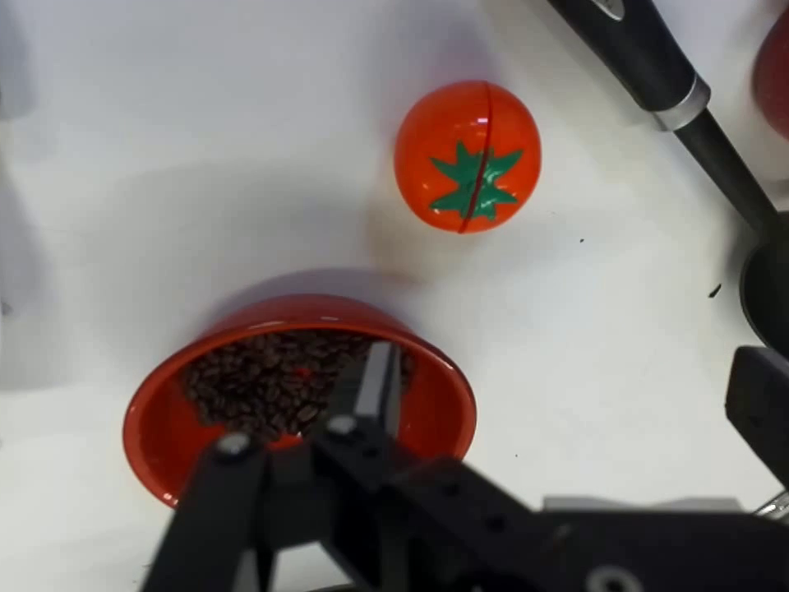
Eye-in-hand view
From the viewpoint of someone looking back toward the camera, is the red bowl at <168, 438> on their right or left?
A) left
B) right
=> B
Which way should the gripper drift, right or left, to bump into the red bowl at <168, 438>?
A) left
B) right
=> A
